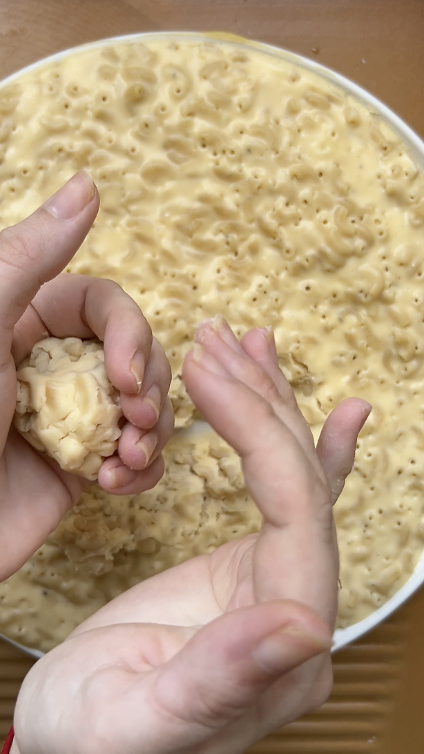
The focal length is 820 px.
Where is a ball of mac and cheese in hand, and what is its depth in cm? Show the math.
Location: (68, 404)
Edge pixels: (51, 337), (89, 478)
Apparent size = √((89 − 51)² + (478 − 337)²) = 146 px
Actual size ≈ 4.9 cm
Distance = focal length × actual size / apparent size = 820 × 4.9 / 146 = 27.5 cm
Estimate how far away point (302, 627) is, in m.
0.191
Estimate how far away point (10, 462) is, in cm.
30.8
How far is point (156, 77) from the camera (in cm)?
37.4
